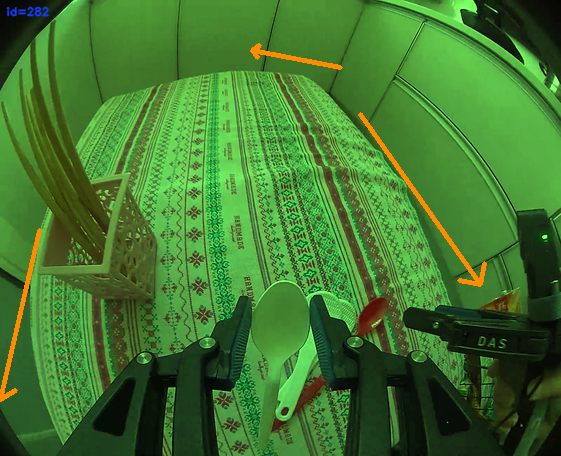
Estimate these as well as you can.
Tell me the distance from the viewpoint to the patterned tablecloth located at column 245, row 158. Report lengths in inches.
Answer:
11.5 inches
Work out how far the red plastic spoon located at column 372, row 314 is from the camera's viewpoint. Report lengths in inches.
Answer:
8.7 inches
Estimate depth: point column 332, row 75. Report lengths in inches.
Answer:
34.7 inches
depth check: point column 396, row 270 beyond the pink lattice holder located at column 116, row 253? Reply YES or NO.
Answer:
YES
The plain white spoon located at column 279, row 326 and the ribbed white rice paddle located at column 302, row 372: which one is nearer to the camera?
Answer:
the plain white spoon
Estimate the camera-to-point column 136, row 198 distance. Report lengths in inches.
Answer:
8.8 inches
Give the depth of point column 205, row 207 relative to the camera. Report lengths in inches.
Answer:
9.4 inches
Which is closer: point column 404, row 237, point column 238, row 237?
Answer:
point column 238, row 237
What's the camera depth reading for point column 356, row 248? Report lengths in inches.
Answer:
10.2 inches
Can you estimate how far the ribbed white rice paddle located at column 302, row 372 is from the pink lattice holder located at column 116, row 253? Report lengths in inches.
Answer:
7.3 inches
